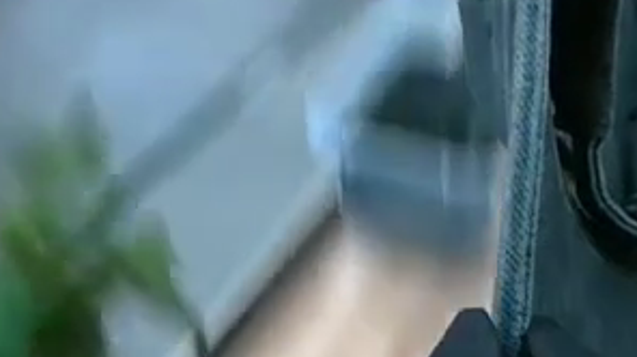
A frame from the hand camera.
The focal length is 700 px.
Prompt: So how far away from us is the hat at 515,261 in this picture (metres)?
Response: approximately 0.10m

Prompt: Please report the distance between the lens and the point at 151,97. Use metres.
Response: approximately 2.26m

Prompt: What's the depth of the point at 7,76 in this frame (metres)?
Response: approximately 2.42m

Prompt: Which of the point at 255,340 and the point at 78,26 is the camera farther from?
Response: the point at 78,26

